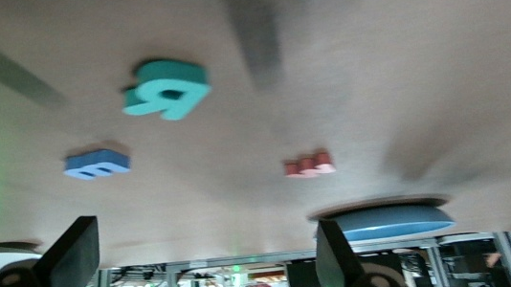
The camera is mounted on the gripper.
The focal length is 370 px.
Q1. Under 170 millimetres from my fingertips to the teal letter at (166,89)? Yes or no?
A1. Yes

